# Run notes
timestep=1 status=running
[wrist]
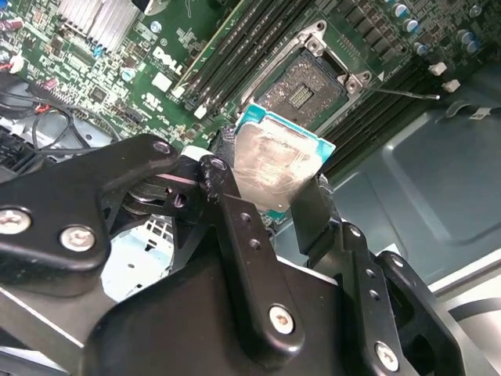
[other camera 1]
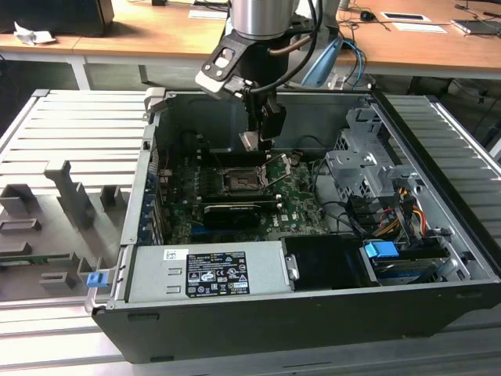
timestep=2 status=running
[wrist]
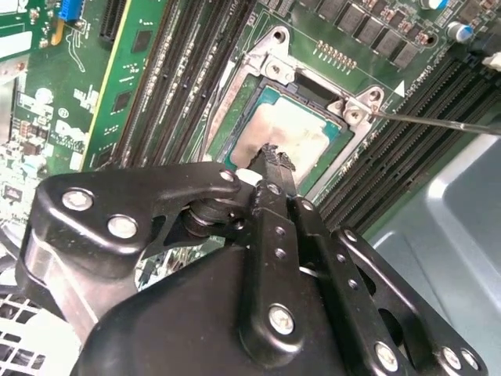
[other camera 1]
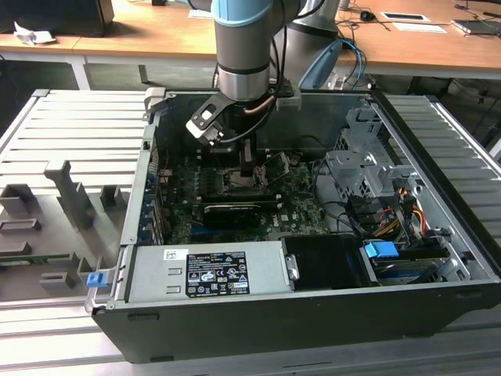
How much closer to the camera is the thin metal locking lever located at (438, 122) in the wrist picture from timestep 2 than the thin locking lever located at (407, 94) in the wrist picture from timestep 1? 137 millimetres
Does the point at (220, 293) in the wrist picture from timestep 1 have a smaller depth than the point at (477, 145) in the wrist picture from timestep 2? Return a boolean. True
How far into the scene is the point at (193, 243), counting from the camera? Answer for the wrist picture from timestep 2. 108 millimetres
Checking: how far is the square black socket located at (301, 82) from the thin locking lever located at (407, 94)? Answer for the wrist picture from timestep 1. 89 millimetres
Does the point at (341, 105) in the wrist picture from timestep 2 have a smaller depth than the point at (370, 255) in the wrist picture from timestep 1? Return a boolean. False
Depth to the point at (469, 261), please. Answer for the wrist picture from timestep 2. 145 millimetres
